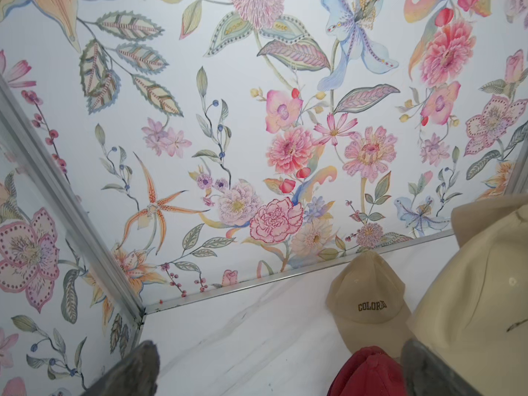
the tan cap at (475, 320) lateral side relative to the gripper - Right.
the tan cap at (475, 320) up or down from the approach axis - Down.
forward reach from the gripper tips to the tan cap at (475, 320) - 11.7 centimeters.
